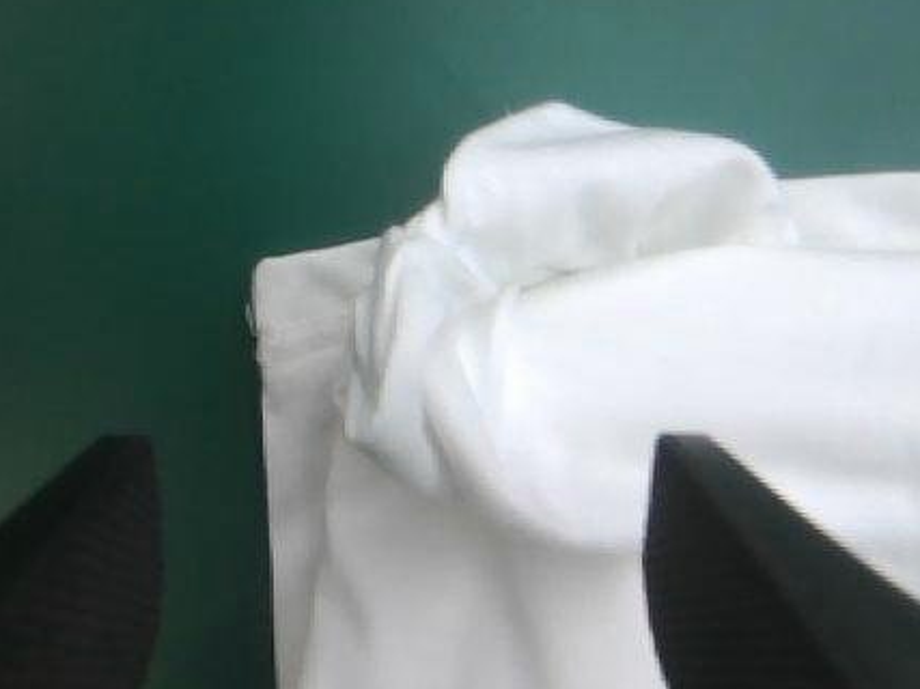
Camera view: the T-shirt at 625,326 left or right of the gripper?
From what I can see, right.
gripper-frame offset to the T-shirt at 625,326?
Move the gripper 5.0 cm right, 3.2 cm down and 11.3 cm forward.
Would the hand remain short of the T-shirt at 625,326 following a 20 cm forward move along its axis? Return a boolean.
false
